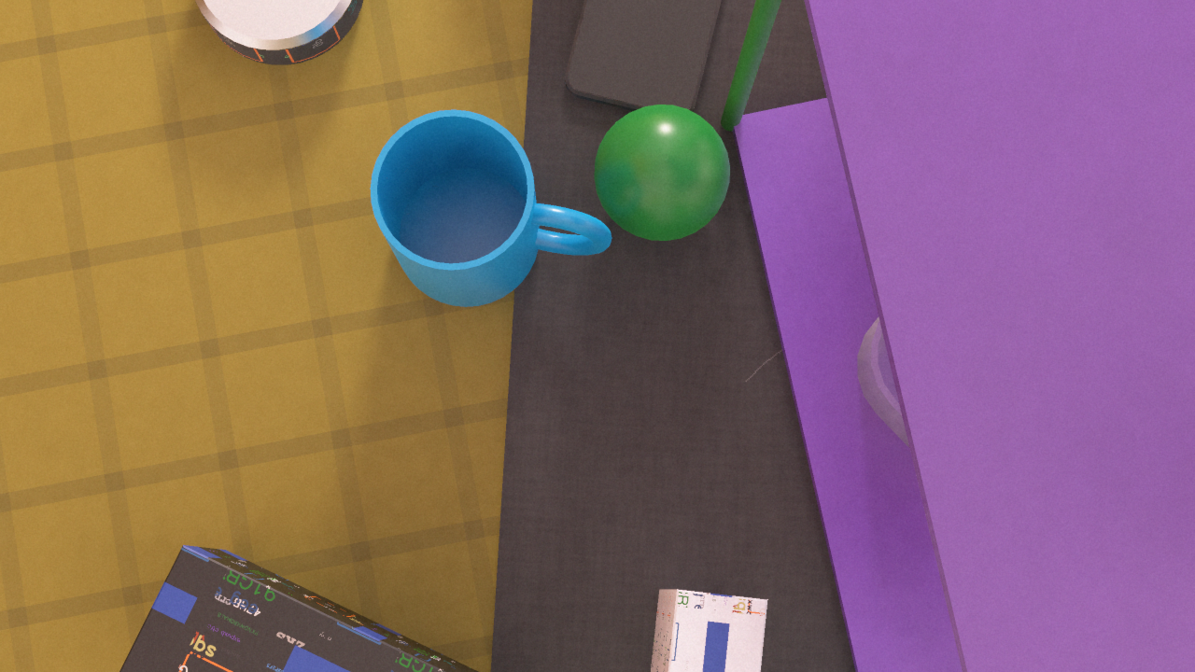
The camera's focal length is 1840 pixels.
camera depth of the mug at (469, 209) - 927 millimetres
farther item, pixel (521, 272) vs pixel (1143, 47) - Pixel (521, 272)
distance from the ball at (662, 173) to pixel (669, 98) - 78 millimetres
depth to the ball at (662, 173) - 867 millimetres
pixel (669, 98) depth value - 932 millimetres
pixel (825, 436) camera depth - 908 millimetres
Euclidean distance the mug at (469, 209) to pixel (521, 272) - 50 millimetres
